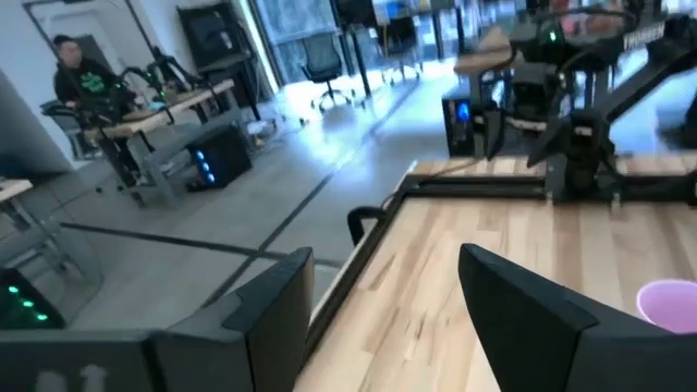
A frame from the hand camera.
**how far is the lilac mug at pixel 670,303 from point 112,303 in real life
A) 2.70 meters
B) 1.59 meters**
A)

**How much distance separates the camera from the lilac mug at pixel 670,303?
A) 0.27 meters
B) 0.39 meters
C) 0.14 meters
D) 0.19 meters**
B)

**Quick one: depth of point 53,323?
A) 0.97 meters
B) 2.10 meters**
B)

